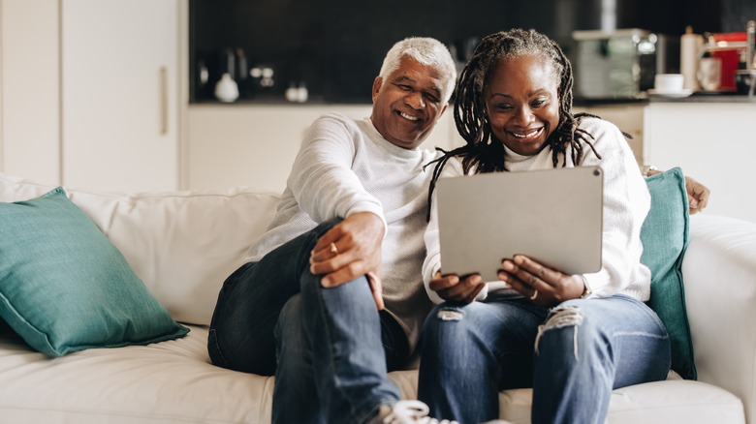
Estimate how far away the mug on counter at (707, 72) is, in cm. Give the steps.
Opposite edges: (709, 57), (709, 91)
Actual size ≈ 16.5 cm
Size in the image = 91 - 57 = 34 px
Focal length ≈ 860 px
Depth = focal length * actual size / size in the image = 860 * 16.5 / 34 = 417.4 cm
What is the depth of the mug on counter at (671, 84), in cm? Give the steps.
Opposite edges: (654, 83), (683, 83)
Actual size ≈ 12.9 cm
Size in the image = 683 - 654 = 29 px
Depth = focal length * actual size / size in the image = 860 * 12.9 / 29 = 382.6 cm
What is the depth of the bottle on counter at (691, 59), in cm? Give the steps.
Opposite edges: (691, 27), (691, 92)
Actual size ≈ 32.6 cm
Size in the image = 92 - 27 = 65 px
Depth = focal length * actual size / size in the image = 860 * 32.6 / 65 = 431.3 cm
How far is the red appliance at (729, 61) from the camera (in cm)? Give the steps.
Opposite edges: (729, 33), (729, 91)
Actual size ≈ 28.6 cm
Size in the image = 91 - 33 = 58 px
Depth = focal length * actual size / size in the image = 860 * 28.6 / 58 = 424.1 cm
